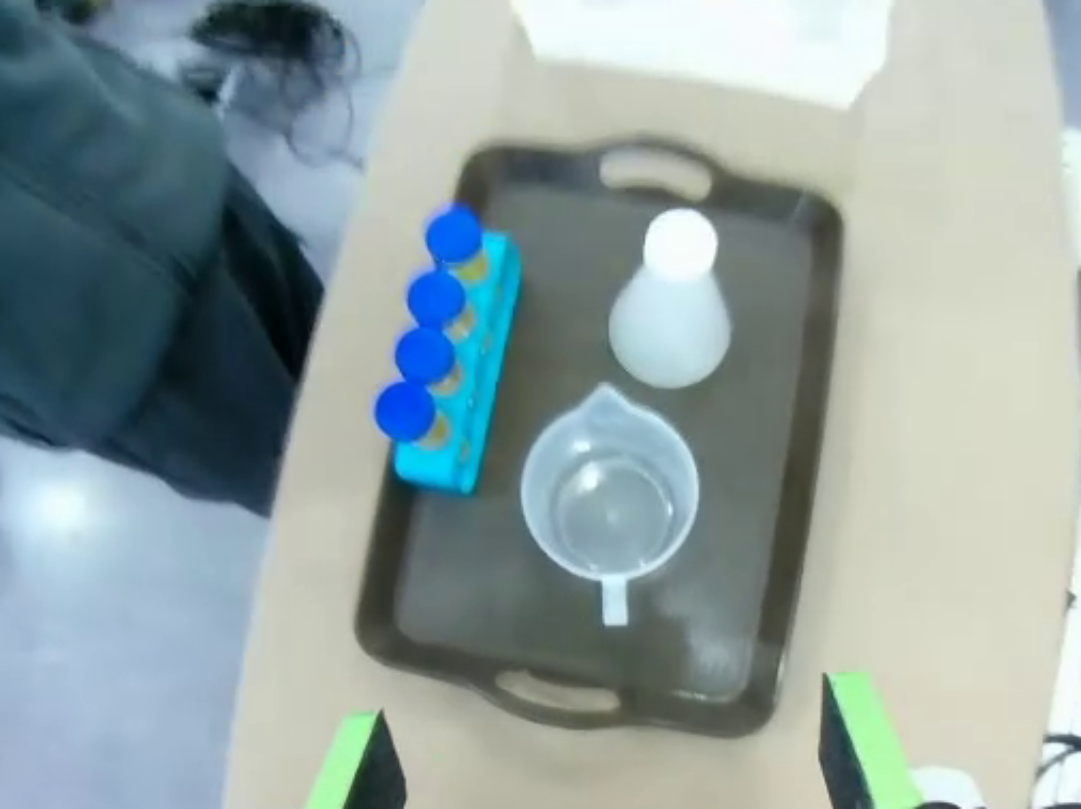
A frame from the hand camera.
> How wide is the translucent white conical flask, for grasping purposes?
65 millimeters.
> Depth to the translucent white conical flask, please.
447 millimeters.
